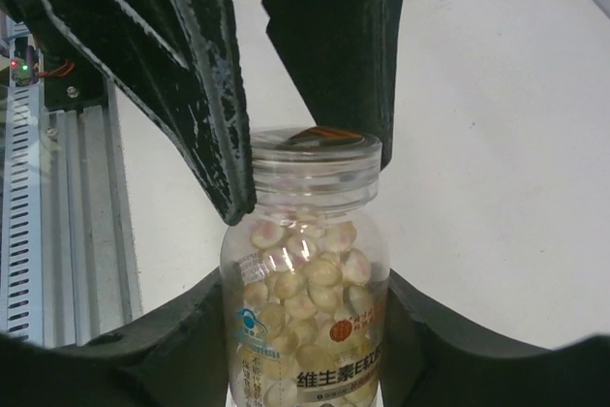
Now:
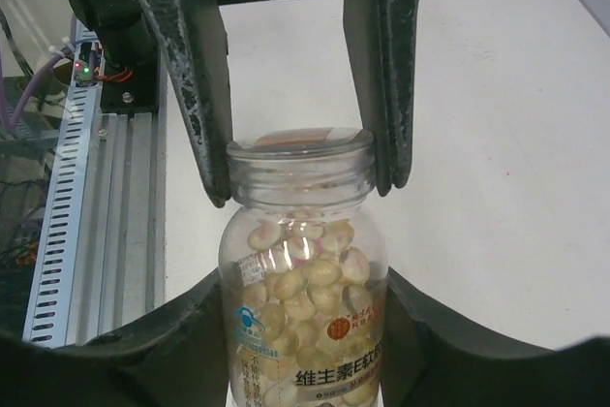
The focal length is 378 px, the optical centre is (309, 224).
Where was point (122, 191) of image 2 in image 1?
[81, 191]
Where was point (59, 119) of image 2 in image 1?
[3, 124]
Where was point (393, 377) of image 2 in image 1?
on the gripper
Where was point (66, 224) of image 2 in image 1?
[27, 232]
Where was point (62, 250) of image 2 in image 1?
[27, 259]
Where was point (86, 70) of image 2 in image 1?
[25, 67]
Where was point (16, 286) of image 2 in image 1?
out of view
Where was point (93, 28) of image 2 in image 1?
[21, 20]
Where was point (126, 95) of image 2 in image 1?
[70, 89]
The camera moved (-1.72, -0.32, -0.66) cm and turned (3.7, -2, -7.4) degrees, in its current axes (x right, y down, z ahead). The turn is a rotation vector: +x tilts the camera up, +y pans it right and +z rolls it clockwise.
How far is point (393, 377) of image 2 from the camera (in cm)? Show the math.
In image 1: it moves with the camera, so can't triangulate
Estimated depth ≈ 10.8 cm
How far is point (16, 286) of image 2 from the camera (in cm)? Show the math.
In image 1: out of view, so can't triangulate
Estimated depth ≈ 36.6 cm
